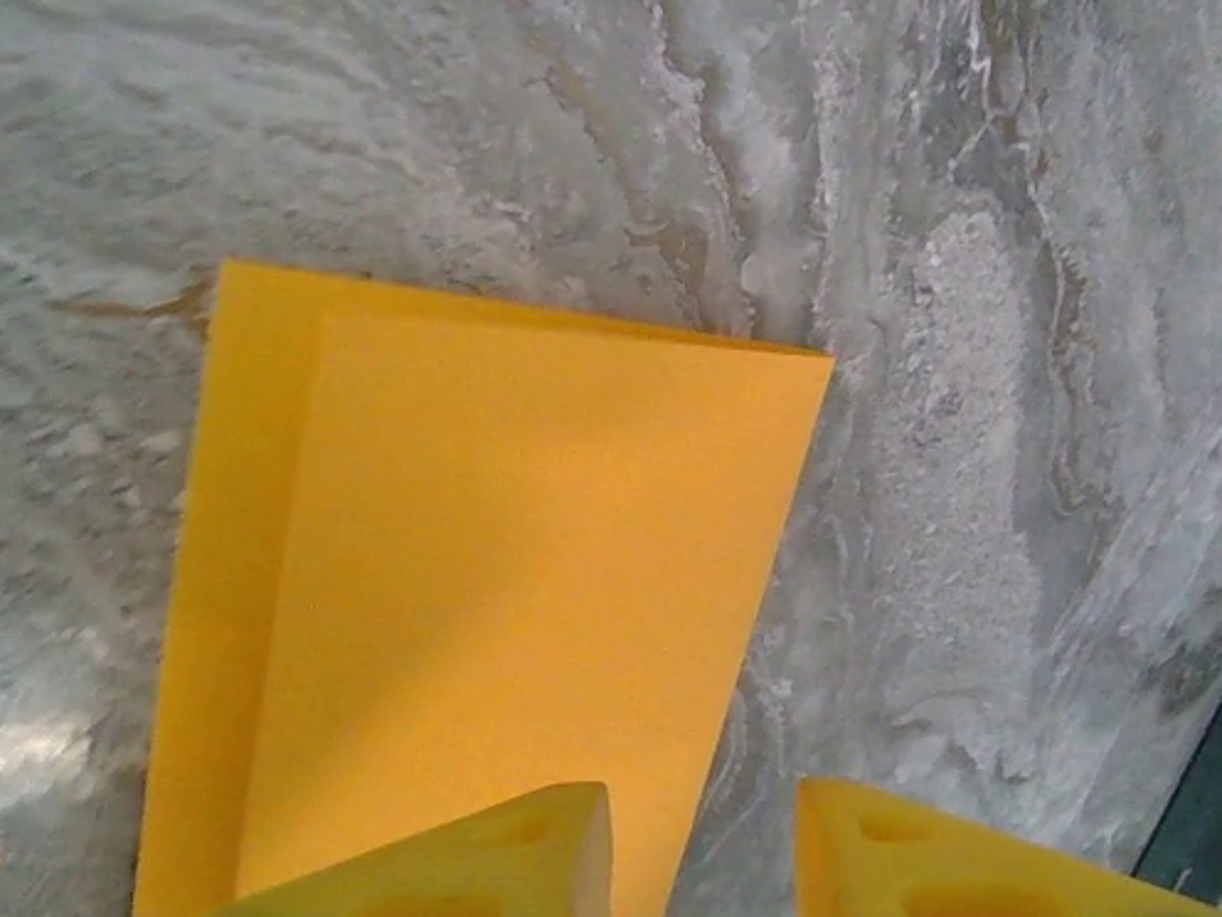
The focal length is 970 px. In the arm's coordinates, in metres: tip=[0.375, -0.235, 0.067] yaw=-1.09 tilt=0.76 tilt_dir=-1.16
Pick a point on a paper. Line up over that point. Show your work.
Paper: pixel (484, 528)
Going straight down, the gripper lands at: (478, 648)
Error right in the image: about 0.002 m
Error up in the image: about 0.016 m
Image right, in the arm's axes = (cos(yaw), sin(yaw)) = (cos(-1.09), sin(-1.09)) = (0.462, -0.887)
Image up, in the arm's axes = (-sin(yaw), cos(yaw)) = (0.887, 0.462)
Move = error right * image right + error up * image up = 0.002 * (0.462, -0.887) + 0.016 * (0.887, 0.462) = (0.015, 0.006) m
New position = tip + move = (0.375, -0.235) + (0.015, 0.006) = (0.390, -0.229) m
Length of the move = sqrt(0.015^2 + 0.006^2) = 0.016 m
Lined up already (within 0.02 m)? 0.016 < 0.02, so yes
